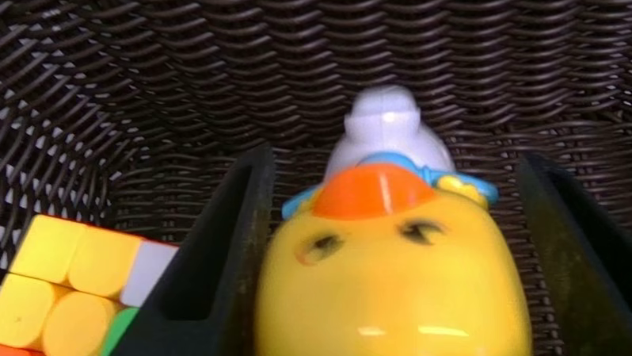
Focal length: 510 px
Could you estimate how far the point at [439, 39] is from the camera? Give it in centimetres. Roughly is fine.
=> 17 centimetres
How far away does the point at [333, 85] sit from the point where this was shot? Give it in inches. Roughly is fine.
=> 8 inches
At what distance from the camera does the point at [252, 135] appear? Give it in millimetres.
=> 218 millimetres
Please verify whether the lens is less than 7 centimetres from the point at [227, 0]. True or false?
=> False
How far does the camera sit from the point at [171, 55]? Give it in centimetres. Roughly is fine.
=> 18 centimetres
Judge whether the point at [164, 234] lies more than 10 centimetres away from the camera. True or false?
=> True
